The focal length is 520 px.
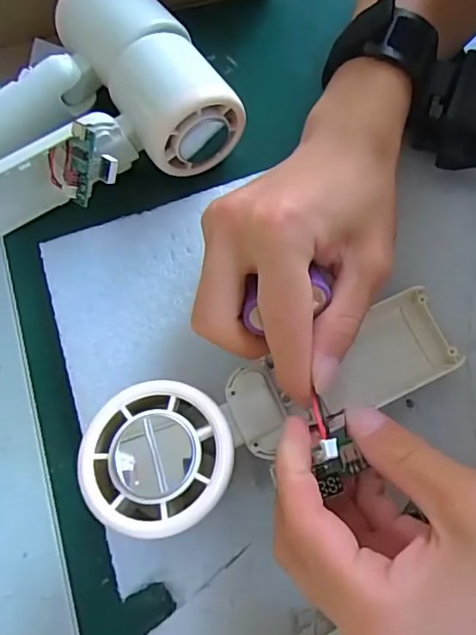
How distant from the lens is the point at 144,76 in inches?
11.01

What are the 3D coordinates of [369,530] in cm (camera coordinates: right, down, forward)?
(5.3, 8.4, 20.9)

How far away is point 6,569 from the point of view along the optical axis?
0.866 ft

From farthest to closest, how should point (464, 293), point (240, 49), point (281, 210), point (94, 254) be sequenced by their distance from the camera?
point (240, 49), point (94, 254), point (464, 293), point (281, 210)

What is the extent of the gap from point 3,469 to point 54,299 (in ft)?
0.278

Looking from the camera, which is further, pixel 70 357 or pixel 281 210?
pixel 70 357

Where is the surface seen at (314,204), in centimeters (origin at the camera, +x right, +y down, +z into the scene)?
(3.0, -4.4, 19.5)

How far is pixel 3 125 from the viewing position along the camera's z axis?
289 mm

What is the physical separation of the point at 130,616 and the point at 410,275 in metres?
0.207

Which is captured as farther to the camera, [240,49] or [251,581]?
[240,49]

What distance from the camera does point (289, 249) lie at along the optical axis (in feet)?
0.620

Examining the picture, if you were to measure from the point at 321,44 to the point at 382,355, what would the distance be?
8.81 inches

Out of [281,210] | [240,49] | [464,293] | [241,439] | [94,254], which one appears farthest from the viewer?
[240,49]

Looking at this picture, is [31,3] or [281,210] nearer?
[281,210]

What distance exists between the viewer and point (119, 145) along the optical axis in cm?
27.6

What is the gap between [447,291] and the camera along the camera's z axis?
0.258 metres

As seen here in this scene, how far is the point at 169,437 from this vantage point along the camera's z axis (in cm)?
20.7

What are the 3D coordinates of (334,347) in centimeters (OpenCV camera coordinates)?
(3.9, 1.1, 20.5)

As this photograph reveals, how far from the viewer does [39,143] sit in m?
0.268

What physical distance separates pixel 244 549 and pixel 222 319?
0.354 ft

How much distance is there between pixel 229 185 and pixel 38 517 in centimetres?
19.0

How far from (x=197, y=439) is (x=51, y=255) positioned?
5.49 inches

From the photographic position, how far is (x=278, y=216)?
18.9cm
